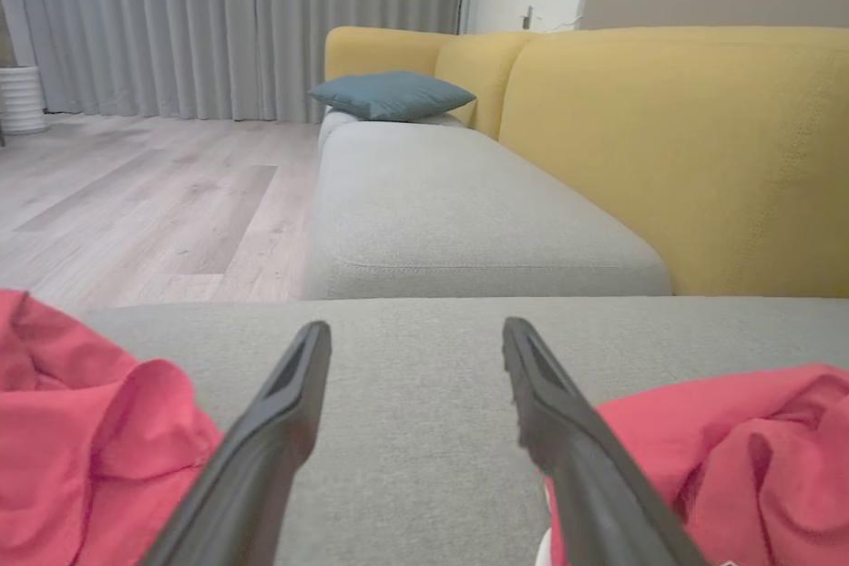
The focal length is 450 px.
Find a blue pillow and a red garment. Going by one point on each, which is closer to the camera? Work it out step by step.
Blue pillow: at (399, 96), depth ~ 158.4 cm
Red garment: at (23, 449), depth ~ 20.9 cm
Depths: 20.9 < 158.4
Closer: red garment
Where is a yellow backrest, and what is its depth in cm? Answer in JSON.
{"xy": [755, 139], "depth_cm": 59.2}
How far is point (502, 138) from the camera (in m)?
1.54
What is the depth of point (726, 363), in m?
0.36
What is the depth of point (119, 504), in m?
0.21
